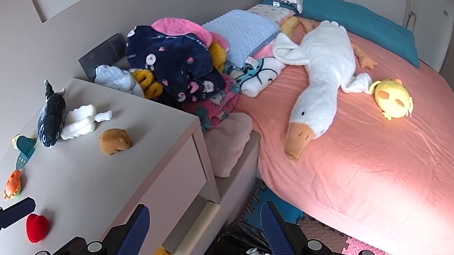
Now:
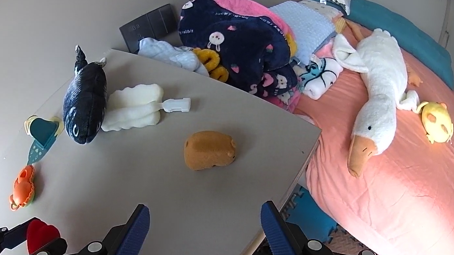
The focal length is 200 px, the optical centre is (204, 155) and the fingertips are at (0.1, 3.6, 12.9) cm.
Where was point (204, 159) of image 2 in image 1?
[108, 145]
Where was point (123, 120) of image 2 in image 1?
[73, 131]
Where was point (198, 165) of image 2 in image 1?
[107, 150]
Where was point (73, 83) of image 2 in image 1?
[43, 109]
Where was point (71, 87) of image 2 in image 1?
[42, 112]
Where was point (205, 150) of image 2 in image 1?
[107, 140]
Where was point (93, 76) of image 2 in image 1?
[55, 103]
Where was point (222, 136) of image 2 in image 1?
[117, 130]
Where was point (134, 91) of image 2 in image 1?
[79, 111]
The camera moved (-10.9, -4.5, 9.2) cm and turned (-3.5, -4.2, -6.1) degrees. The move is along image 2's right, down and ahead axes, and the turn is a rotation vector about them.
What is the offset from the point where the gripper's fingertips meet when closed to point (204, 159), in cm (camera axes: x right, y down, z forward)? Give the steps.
Match in image 1: (108, 145)
Lens distortion: too large to triangulate
Estimated depth ≈ 16.4 cm
Right of the camera = (x − centre x) × depth ÷ focal length = (204 − 204) × 16.4 ÷ 200 = 0.0 cm
Down from the camera = (y − centre y) × depth ÷ focal length = (159 − 155) × 16.4 ÷ 200 = 0.3 cm
Offset = (right, down, depth) − fingertips = (0.0, 0.3, 16.4) − (0.1, 3.6, 12.9) = (-0.1, -3.3, 3.5) cm
Is that point where the fingertips would close? no
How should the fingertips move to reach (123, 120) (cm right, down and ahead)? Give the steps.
Match in image 1: (73, 131)
Lens distortion: too large to triangulate
Estimated depth ≈ 21.8 cm
Right of the camera ≈ -9.5 cm
Down from the camera ≈ -4.1 cm
Offset = (right, down, depth) − fingertips = (-9.5, -4.1, 21.8) − (0.1, 3.6, 12.9) = (-9.6, -7.7, 8.9) cm
Is that point where the fingertips would close? no
